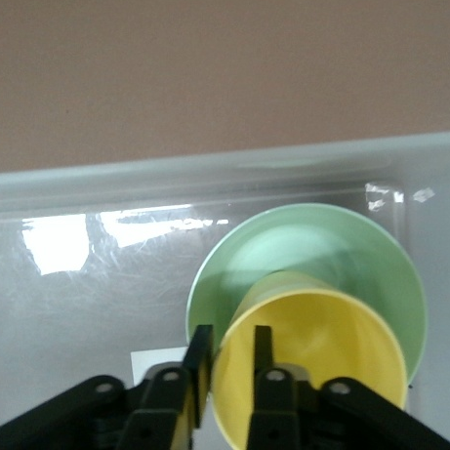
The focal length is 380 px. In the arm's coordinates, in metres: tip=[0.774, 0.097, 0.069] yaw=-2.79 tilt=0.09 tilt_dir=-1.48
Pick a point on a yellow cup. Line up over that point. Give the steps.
Yellow cup: pixel (316, 356)
Spot straight below the gripper: (232, 362)
Gap right in the image ≈ 0.044 m
Gap up in the image ≈ -0.012 m
Image right, in the arm's axes = (cos(yaw), sin(yaw)) = (cos(-2.79), sin(-2.79)) = (-0.939, -0.344)
Image up, in the arm's axes = (-sin(yaw), cos(yaw)) = (0.344, -0.939)
Move = gap right × image right + gap up × image up = 0.044 × (-0.939, -0.344) + (-0.012) × (0.344, -0.939) = (-0.045, -0.004) m
New position = tip + move = (0.774, 0.097) + (-0.045, -0.004) = (0.729, 0.093) m
Distance to move = √((-0.045)² + (-0.004)²) = 0.045 m
Already lined up (within 0.02 m)? 0.045 ≥ 0.02, so no
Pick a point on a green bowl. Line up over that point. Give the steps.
Green bowl: pixel (330, 254)
Spot straight below the gripper: (232, 362)
Gap right in the image ≈ 0.057 m
Gap up in the image ≈ 0.041 m
Image right, in the arm's axes = (cos(yaw), sin(yaw)) = (cos(-2.79), sin(-2.79)) = (-0.939, -0.344)
Image up, in the arm's axes = (-sin(yaw), cos(yaw)) = (0.344, -0.939)
Move = gap right × image right + gap up × image up = 0.057 × (-0.939, -0.344) + 0.041 × (0.344, -0.939) = (-0.039, -0.058) m
New position = tip + move = (0.774, 0.097) + (-0.039, -0.058) = (0.735, 0.039) m
Distance to move = √((-0.039)² + (-0.058)²) = 0.070 m
Already lined up (within 0.02 m)? 0.070 ≥ 0.02, so no
